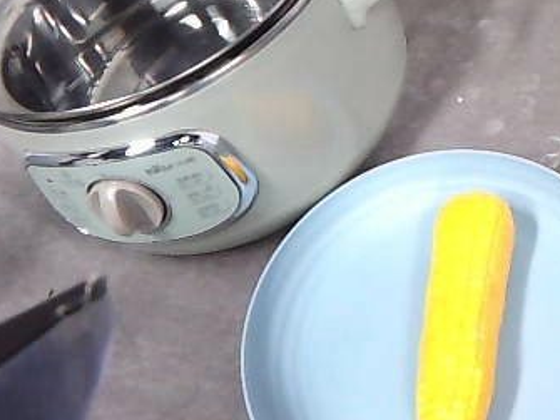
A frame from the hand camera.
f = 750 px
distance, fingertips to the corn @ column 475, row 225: 24cm.
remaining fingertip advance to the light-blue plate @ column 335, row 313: 23cm.
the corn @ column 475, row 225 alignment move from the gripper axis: Right by 5cm / down by 10cm.
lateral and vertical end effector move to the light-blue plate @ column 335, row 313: Left by 2cm / down by 16cm.
